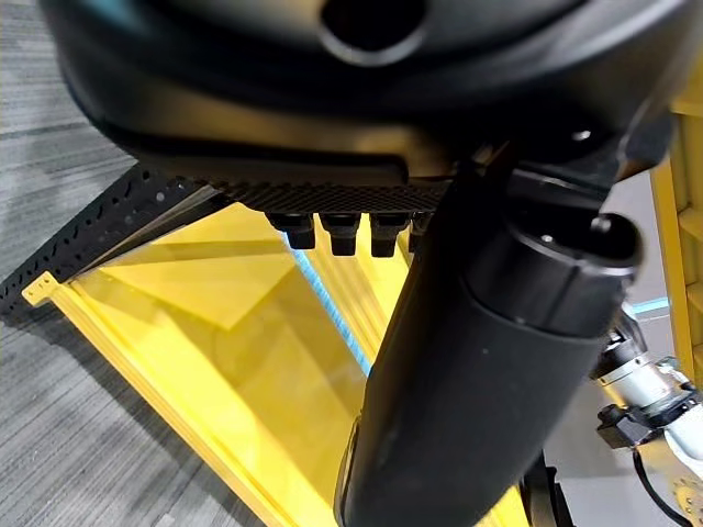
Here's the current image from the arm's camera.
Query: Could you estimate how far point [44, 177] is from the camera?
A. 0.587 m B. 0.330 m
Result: A
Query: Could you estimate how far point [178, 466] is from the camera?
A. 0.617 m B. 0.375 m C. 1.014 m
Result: A
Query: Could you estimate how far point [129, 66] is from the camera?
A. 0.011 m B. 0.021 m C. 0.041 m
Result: C
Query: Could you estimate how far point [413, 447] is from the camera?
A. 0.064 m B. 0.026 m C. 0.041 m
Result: A
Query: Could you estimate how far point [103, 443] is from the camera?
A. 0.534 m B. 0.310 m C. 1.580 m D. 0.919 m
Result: A
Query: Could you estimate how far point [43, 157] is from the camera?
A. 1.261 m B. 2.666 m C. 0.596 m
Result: C
